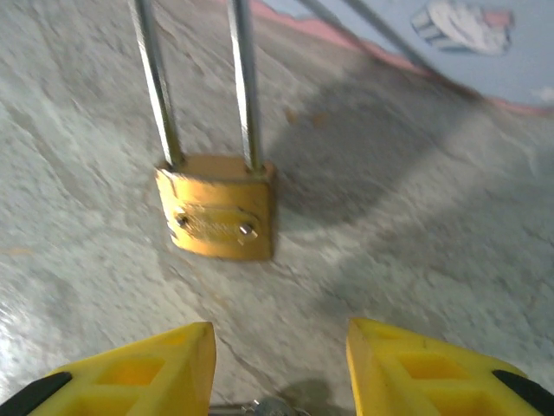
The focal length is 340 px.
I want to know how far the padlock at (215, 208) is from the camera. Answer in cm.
8.2 centimeters
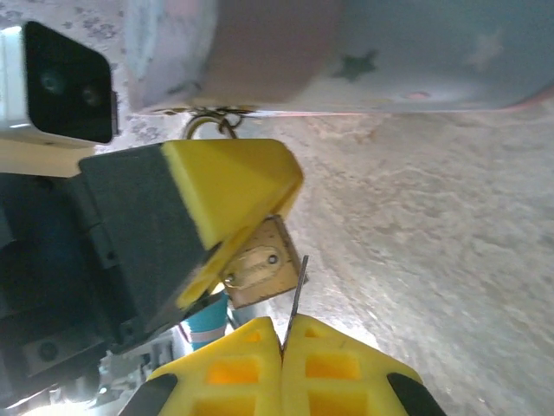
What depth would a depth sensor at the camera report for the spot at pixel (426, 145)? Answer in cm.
10.3 centimeters
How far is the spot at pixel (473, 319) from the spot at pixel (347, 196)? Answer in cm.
6.5 centimeters
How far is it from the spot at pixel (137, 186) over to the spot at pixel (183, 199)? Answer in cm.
1.7 centimeters
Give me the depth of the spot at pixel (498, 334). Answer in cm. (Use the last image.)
8.8 centimeters
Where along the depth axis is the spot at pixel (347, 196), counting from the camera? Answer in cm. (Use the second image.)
14.1 centimeters
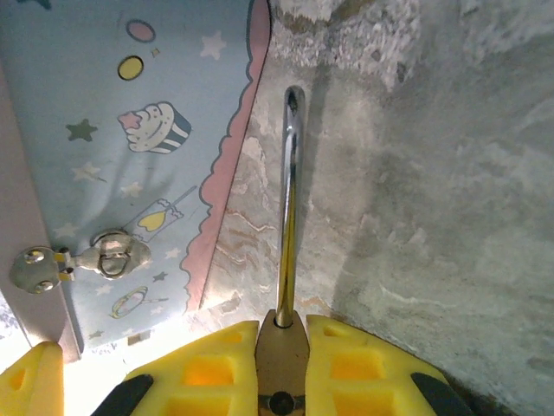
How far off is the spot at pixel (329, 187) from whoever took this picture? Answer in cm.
8.2 centimeters
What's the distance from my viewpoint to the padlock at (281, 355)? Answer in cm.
7.5 centimeters
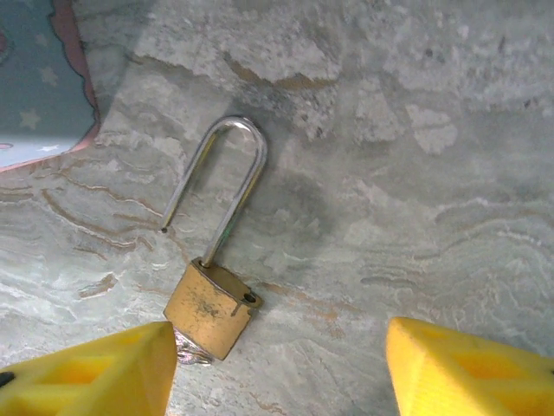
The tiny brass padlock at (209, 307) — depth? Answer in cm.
11.9 centimeters
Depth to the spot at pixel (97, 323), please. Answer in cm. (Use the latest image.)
15.5 centimeters
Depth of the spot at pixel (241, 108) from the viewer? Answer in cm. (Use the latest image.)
11.8 centimeters
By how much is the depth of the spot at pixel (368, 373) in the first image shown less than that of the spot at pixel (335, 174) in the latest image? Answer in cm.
3.7 centimeters
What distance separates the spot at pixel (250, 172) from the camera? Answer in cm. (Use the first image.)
7.9 centimeters
